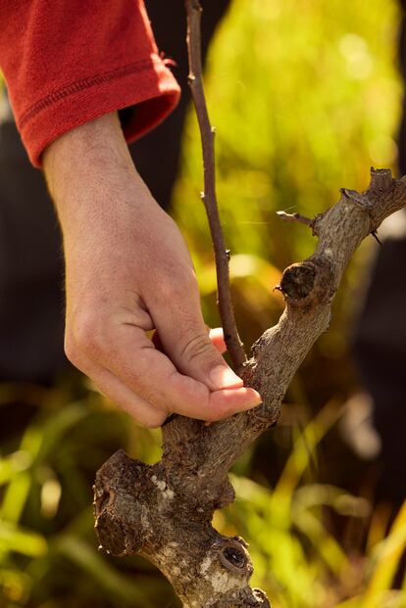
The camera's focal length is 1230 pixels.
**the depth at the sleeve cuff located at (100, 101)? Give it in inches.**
34.3 inches.

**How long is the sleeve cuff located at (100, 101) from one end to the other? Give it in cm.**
11.7 centimetres.

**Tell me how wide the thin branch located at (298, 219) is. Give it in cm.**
0.5 centimetres.

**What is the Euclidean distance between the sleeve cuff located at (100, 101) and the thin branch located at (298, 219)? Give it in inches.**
6.8 inches.

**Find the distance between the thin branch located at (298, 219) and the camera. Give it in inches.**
32.0 inches.

